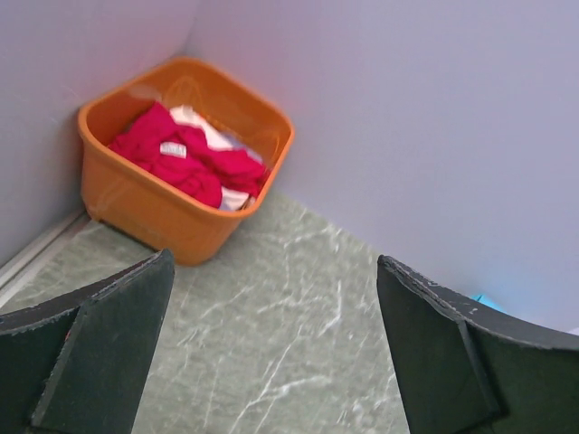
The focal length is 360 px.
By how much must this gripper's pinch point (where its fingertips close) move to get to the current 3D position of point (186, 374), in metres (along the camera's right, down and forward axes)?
(-0.134, 0.196, 0.335)

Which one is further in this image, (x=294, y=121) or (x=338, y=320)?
(x=294, y=121)

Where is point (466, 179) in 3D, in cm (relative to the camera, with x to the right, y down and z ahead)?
(38.1, -8.5, 75.3)

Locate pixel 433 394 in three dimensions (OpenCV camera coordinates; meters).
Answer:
(0.038, 0.045, 0.091)

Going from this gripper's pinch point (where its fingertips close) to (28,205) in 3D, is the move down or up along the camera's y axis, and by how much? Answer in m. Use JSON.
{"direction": "up", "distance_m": 0.036}

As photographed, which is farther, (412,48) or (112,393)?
(412,48)

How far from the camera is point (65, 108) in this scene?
16.95 inches

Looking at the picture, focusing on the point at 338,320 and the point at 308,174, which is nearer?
the point at 338,320

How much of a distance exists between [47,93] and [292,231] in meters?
0.52

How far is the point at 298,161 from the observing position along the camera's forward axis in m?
0.81

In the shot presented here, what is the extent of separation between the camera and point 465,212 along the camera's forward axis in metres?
0.80

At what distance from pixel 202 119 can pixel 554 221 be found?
0.80 metres

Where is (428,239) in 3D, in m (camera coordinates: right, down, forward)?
(0.342, 0.048, 0.863)

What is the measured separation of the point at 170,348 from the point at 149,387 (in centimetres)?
5.8

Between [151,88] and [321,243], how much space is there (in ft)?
1.54

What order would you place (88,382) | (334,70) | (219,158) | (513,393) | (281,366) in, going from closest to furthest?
1. (513,393)
2. (88,382)
3. (281,366)
4. (219,158)
5. (334,70)

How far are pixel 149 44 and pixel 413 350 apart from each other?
0.61 meters

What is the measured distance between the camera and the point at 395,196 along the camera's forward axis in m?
0.81

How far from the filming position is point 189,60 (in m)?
0.70

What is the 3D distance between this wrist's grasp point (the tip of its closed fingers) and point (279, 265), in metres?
0.56

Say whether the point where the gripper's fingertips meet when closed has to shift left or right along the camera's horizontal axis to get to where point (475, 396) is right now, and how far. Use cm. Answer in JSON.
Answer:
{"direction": "right", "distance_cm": 4.4}

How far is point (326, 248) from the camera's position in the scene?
0.81m

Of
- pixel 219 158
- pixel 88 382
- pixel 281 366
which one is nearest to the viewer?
pixel 88 382

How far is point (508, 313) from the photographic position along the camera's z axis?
957mm

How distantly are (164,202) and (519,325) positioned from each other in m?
0.46

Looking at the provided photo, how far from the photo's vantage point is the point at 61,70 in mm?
387

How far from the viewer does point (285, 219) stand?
0.81 meters
